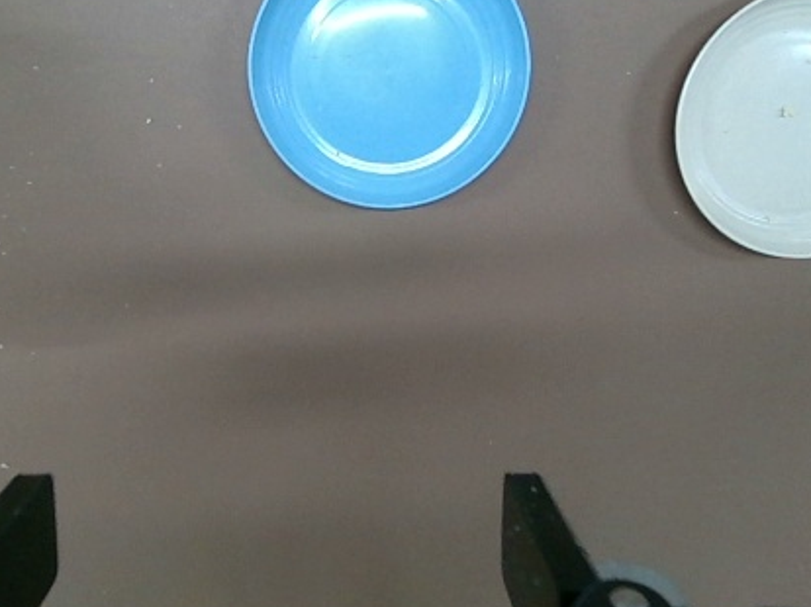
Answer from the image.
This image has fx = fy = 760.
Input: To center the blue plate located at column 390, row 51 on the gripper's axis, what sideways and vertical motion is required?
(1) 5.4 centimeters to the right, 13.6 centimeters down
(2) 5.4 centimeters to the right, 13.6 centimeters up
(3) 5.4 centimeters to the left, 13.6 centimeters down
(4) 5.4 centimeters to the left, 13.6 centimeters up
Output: 2
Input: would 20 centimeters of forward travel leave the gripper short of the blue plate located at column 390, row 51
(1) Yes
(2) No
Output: 1
